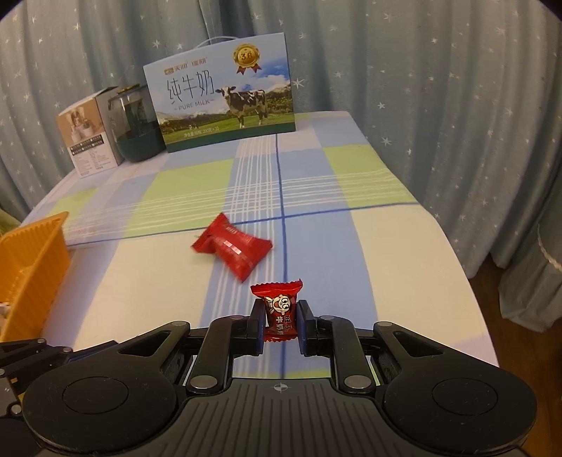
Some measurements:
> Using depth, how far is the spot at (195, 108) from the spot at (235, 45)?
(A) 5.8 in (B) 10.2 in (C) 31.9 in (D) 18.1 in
A
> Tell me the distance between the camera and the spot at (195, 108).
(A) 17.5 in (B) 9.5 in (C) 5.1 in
A
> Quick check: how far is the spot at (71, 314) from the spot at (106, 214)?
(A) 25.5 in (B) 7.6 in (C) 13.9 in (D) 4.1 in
B
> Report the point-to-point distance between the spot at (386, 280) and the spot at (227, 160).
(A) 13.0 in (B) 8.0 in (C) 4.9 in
A
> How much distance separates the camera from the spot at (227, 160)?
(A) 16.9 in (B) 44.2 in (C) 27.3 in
A
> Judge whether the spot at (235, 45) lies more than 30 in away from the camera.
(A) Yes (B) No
B
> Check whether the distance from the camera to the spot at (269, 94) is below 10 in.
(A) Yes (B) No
B
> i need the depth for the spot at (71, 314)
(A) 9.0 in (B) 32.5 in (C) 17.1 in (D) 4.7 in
A
